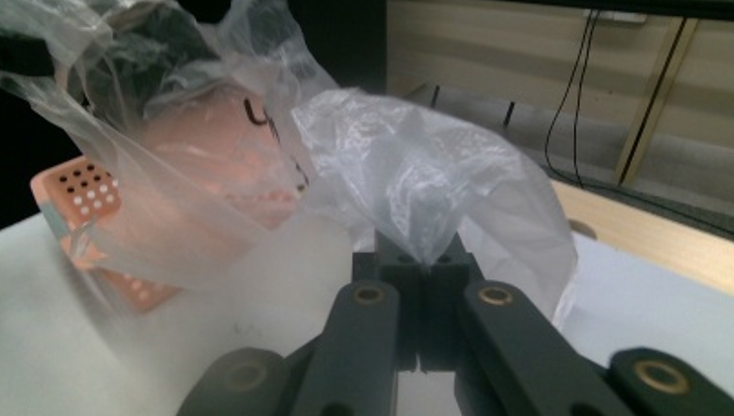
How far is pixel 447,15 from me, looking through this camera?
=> Close to 59.3 in.
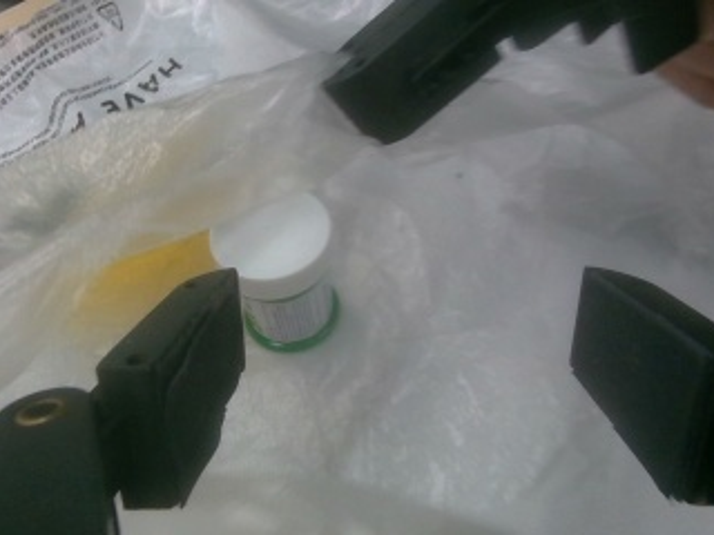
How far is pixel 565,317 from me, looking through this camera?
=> Close to 7.9 in.
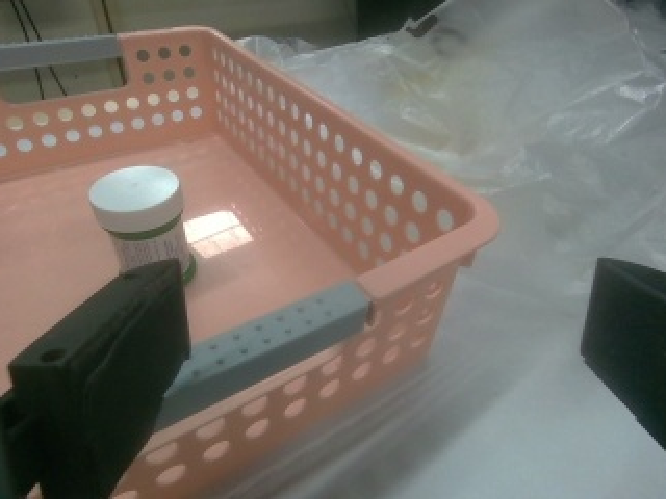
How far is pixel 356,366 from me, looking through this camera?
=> Close to 6.8 in.
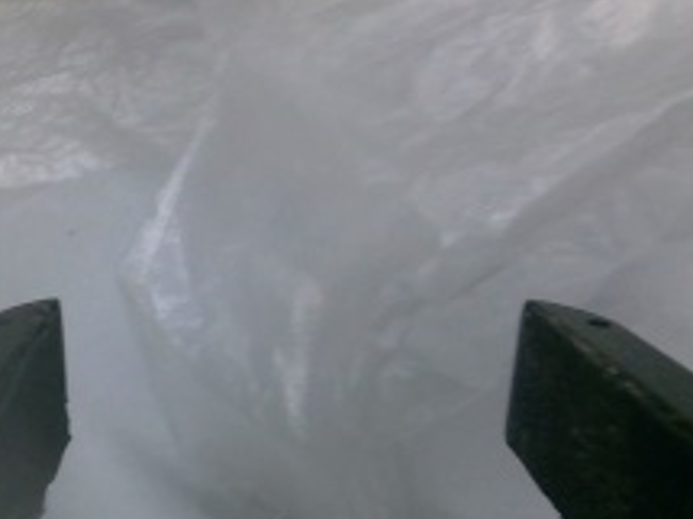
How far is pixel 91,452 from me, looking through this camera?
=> Close to 5.4 in.
